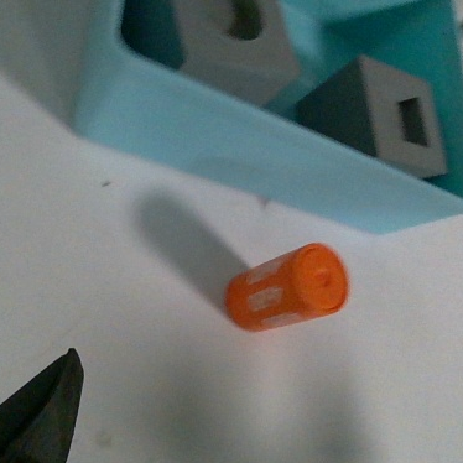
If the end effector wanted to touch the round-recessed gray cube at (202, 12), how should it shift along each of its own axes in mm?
Left 25 millimeters / up 47 millimeters / forward 262 millimeters

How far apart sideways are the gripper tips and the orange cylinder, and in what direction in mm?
Right 34 millimeters

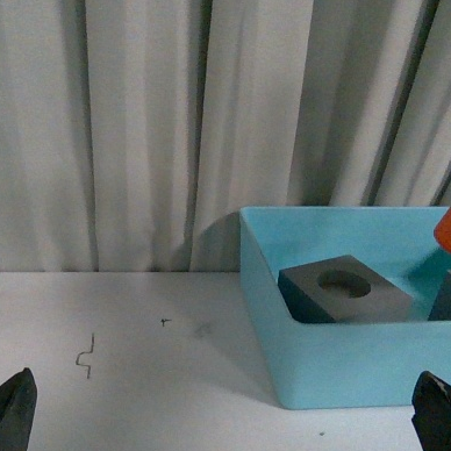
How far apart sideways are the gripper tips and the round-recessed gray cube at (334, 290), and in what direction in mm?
Right 150 millimeters

